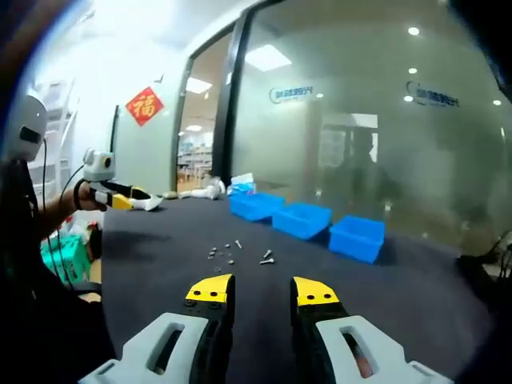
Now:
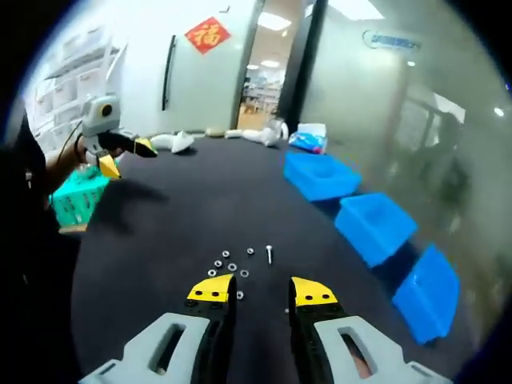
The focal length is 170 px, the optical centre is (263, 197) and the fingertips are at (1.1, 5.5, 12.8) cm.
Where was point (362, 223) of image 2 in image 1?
[294, 218]
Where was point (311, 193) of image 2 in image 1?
[253, 215]
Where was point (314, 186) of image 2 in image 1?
[254, 209]
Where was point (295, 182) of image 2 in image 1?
[240, 213]
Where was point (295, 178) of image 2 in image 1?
[240, 210]
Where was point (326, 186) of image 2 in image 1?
[263, 207]
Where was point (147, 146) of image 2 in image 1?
[142, 191]
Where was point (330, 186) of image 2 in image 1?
[265, 206]
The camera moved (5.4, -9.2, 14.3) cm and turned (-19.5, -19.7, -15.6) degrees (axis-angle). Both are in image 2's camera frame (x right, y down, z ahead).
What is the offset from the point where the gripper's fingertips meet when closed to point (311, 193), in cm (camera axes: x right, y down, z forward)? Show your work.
In image 1: (253, 215)
Lens distortion: small
With the camera's turn undone = (253, 215) rotated by (19.5, 19.7, 15.6) degrees = (317, 161)
Disparity in y = 161 - 193 = -32 px
Pixels from centre = 161 - 197 = -36 px
Depth = (focal length * move down - pixels from centre * move ahead) / disparity = (170 * (-9.2) - (-36) * 14.3) / (-32) = (-1564 - (-514.8)) / (-32) = -1049.2 / (-32) = 32.8 cm
Right of the camera: about 9.5 cm
Down from the camera: about -0.9 cm
From the fingertips = (right, down, depth) - fingertips = (9.5, -0.9, 32.8) - (1.1, 5.5, 12.8) = (8.4, -6.4, 20.0) cm
Is that point where the fingertips would close? no
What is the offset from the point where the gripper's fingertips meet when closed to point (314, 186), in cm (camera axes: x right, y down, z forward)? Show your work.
In image 1: (254, 209)
Lens distortion: small
With the camera's turn undone = (254, 209) rotated by (19.5, 19.7, 15.6) degrees = (320, 155)
Disparity in y = 155 - 186 = -31 px
Pixels from centre = 155 - 197 = -42 px
Depth = (focal length * move down - pixels from centre * move ahead) / disparity = (170 * (-9.2) - (-42) * 14.3) / (-31) = (-1564 - (-600.6)) / (-31) = -963.4 / (-31) = 31.1 cm
Right of the camera: about 9.5 cm
Down from the camera: about -2.2 cm
From the fingertips = (right, down, depth) - fingertips = (9.5, -2.2, 31.1) - (1.1, 5.5, 12.8) = (8.4, -7.7, 18.3) cm
Is that point where the fingertips would close? no
